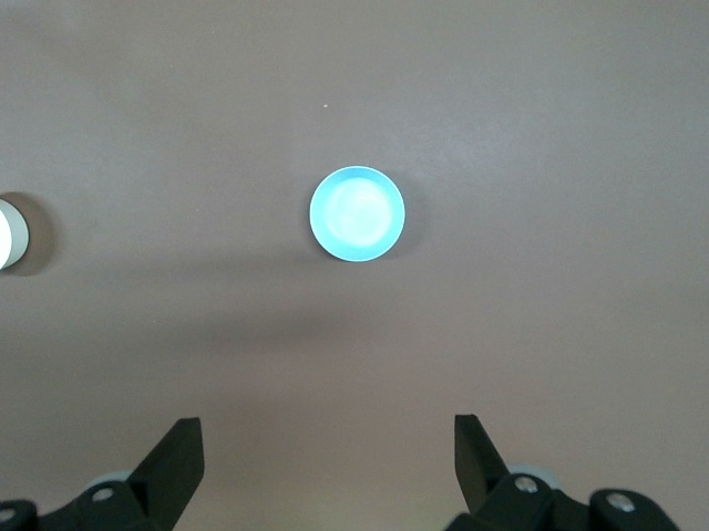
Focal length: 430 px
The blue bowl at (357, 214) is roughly 4.8 in across.
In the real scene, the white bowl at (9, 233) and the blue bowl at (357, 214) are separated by 17.9 in, point to point.
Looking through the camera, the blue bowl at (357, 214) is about 22.7 in away.
